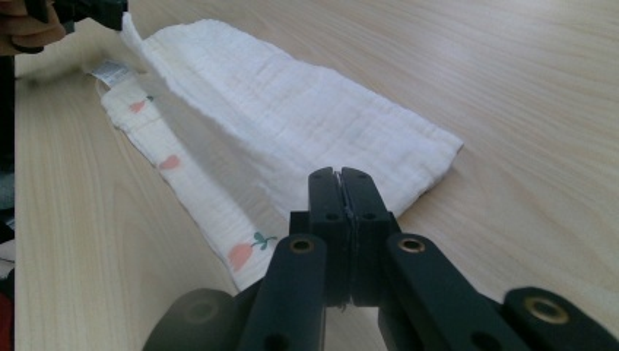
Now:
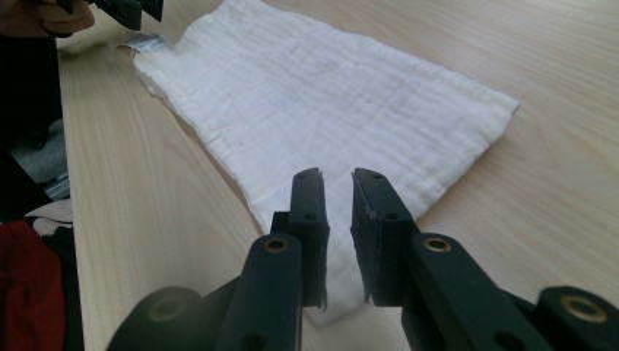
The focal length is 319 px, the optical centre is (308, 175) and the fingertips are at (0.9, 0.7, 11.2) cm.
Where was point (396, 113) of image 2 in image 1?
[351, 144]
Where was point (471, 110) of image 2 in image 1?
[419, 146]
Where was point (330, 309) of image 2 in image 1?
out of view
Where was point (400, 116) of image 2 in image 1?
[355, 147]
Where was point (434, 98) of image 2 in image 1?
[387, 132]
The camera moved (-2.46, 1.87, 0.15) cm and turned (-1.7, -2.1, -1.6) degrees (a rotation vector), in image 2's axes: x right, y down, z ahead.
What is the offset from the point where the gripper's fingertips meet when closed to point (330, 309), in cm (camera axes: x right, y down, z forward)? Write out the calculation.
Same point in image 1: out of view, so can't triangulate
Estimated depth ~ 13.4 cm
Right of the camera = (x - centre x) * depth / focal length = (330 - 308) * 13.4 / 319 = 0.9 cm
Down from the camera = (y - centre y) * depth / focal length = (309 - 175) * 13.4 / 319 = 5.6 cm
From the fingertips = (right, down, depth) - fingertips = (0.9, 5.6, 13.4) - (0.9, 0.7, 11.2) = (0.0, 4.9, 2.2) cm
Is that point where the fingertips would close? no
